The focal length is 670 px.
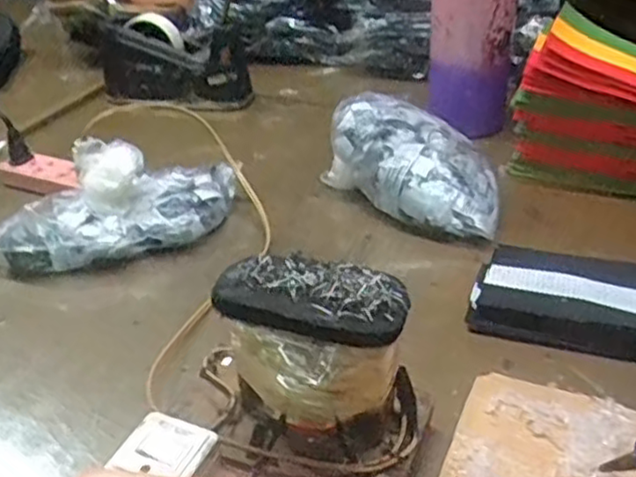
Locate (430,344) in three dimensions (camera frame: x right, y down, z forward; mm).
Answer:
(82, 78, 497)

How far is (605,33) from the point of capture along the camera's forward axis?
64.9cm

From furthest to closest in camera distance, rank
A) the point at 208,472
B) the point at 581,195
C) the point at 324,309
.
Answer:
1. the point at 581,195
2. the point at 208,472
3. the point at 324,309

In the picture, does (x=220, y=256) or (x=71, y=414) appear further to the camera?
(x=220, y=256)

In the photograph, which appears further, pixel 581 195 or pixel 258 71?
pixel 258 71

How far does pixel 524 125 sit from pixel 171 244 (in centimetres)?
36.8

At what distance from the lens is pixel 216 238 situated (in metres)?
0.628

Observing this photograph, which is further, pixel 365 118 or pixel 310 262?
pixel 365 118

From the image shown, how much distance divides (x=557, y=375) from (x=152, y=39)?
697 mm

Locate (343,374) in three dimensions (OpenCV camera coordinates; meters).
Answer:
(0.013, 0.070, 0.349)

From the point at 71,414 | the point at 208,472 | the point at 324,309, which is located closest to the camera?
the point at 324,309

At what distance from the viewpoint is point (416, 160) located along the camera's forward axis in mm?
625

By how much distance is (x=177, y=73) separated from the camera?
91.6 cm

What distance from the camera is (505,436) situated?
1.375ft

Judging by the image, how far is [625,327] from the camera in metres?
0.478

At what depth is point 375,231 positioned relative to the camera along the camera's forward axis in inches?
25.54

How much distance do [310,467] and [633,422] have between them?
205 mm

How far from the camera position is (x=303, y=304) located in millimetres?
342

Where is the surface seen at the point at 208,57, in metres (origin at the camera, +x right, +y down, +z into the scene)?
(-0.146, -0.242, 0.901)

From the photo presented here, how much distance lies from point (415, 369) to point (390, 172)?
0.717ft

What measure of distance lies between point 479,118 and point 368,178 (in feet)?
0.777

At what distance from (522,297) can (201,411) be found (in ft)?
0.825

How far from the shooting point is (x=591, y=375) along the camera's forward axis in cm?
46.7
